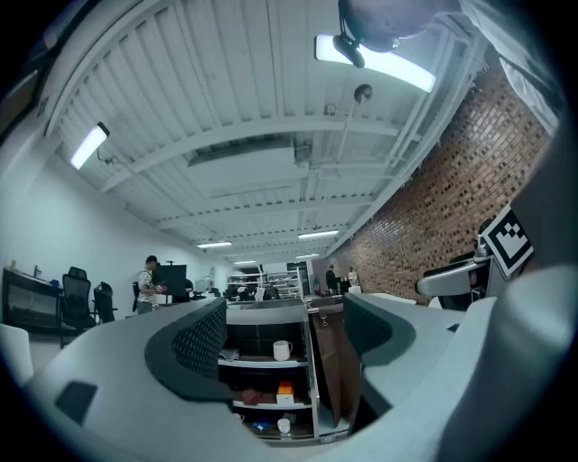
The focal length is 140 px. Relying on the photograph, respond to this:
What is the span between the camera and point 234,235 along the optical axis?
473.7cm

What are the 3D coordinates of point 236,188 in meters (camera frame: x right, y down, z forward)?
(-0.792, -0.642, 2.001)

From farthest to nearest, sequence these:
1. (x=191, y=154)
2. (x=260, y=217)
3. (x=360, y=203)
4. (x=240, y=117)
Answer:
1. (x=260, y=217)
2. (x=360, y=203)
3. (x=191, y=154)
4. (x=240, y=117)

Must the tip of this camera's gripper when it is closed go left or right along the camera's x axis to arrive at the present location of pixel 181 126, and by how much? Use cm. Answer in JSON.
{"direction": "left", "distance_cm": 130.7}

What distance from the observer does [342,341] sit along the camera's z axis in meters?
0.565

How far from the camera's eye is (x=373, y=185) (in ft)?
9.028

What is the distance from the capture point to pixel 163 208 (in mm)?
2607

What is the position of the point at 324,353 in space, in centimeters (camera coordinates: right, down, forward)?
(19.6, 65.0, 55.3)

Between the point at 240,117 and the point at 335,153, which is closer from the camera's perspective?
the point at 240,117

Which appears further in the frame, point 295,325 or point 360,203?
point 360,203

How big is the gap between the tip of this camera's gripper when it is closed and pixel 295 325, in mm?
1112

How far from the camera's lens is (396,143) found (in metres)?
1.484

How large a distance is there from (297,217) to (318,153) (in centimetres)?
217.3

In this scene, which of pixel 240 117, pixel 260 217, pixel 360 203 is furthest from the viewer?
pixel 260 217

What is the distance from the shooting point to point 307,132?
1577mm

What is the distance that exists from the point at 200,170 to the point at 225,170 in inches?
13.00

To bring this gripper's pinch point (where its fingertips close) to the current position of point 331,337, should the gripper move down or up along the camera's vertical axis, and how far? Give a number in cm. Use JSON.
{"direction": "down", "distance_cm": 51.3}

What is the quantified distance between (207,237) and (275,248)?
253.0 centimetres

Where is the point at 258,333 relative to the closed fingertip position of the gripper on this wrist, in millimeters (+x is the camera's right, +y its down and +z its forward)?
(-238, 794, 827)

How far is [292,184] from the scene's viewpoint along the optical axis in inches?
81.70

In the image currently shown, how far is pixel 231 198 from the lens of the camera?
2.727m

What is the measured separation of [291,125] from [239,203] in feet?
6.662

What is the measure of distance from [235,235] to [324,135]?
4.131 meters

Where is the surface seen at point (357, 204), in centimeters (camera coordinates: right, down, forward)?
(172.2, -61.5, 311.5)

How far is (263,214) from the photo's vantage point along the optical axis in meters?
3.083

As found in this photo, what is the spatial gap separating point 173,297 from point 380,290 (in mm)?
5256

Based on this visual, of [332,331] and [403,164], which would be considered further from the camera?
[403,164]
